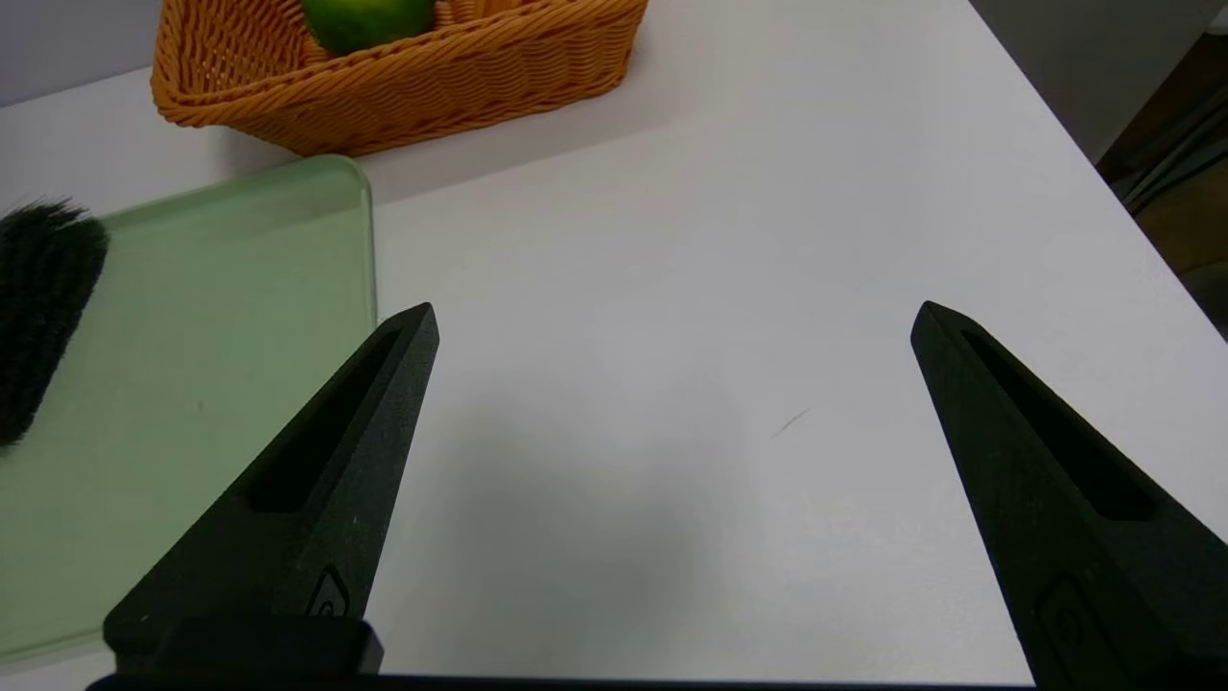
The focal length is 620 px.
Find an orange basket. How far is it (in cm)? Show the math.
Position in the image: (385, 86)
Edges: (150, 78), (624, 78)
Size in the image = 624 - 150 = 474 px
Physical size ≈ 26.9 cm
Depth = focal length · physical size / size in the image = 620 · 26.9 / 474 = 35.2 cm
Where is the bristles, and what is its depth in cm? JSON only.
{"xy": [39, 308], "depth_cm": 36.3}
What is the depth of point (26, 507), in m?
0.332
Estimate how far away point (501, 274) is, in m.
0.357
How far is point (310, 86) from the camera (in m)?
0.322
